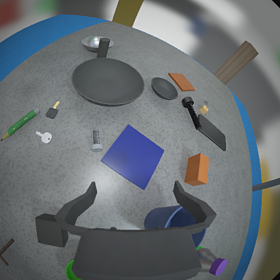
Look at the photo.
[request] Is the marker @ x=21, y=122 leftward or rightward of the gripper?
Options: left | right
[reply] left
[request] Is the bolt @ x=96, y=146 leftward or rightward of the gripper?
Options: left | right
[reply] left
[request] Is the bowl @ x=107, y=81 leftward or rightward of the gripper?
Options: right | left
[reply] left
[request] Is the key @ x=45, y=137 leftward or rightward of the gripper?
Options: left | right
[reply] left
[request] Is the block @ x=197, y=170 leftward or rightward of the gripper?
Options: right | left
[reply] right
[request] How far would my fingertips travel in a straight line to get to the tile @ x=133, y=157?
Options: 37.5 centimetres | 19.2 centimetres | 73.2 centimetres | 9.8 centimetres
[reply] 9.8 centimetres
